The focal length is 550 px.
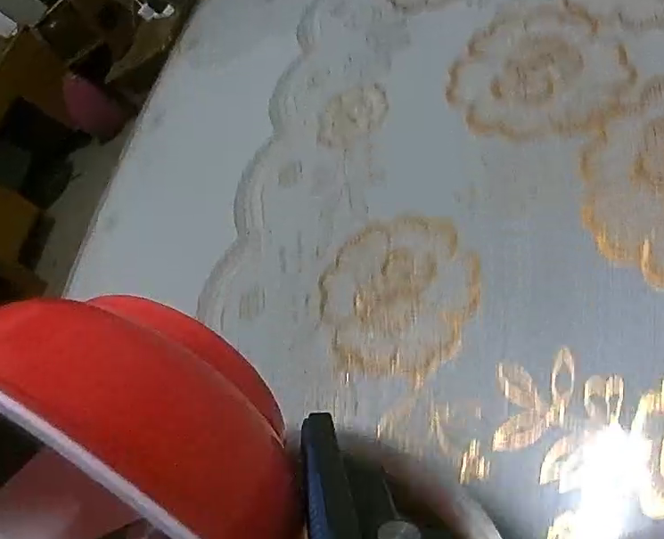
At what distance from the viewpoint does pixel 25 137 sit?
2.690m

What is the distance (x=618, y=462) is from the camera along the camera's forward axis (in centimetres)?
17.8

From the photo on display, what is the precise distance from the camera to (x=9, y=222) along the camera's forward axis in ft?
7.926

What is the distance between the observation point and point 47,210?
2.744 metres

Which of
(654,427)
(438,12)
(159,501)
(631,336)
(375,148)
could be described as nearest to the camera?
(159,501)

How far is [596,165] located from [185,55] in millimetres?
482

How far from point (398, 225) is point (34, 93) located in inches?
112.49

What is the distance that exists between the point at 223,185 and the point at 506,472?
0.290 metres

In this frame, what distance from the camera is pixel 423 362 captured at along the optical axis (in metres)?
0.246

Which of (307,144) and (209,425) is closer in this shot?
(209,425)

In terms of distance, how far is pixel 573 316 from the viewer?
21.6 cm

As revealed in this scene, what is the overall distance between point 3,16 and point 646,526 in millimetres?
3243

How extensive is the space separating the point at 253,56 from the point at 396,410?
1.203 feet

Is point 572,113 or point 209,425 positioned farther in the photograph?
point 572,113

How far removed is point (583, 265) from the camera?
0.732ft

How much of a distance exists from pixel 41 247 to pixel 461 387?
2.871m

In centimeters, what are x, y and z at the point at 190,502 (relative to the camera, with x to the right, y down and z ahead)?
(-2.0, 3.3, 7.1)

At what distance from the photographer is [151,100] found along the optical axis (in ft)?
1.863

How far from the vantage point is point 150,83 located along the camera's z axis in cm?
204.1

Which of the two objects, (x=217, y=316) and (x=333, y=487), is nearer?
(x=333, y=487)

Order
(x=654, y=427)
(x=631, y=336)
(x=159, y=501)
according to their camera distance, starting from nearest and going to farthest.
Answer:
(x=159, y=501) < (x=654, y=427) < (x=631, y=336)

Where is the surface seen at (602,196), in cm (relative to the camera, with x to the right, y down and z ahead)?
(12.7, -3.4, 23.2)

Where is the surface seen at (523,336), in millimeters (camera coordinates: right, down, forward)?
(83, 28, 225)
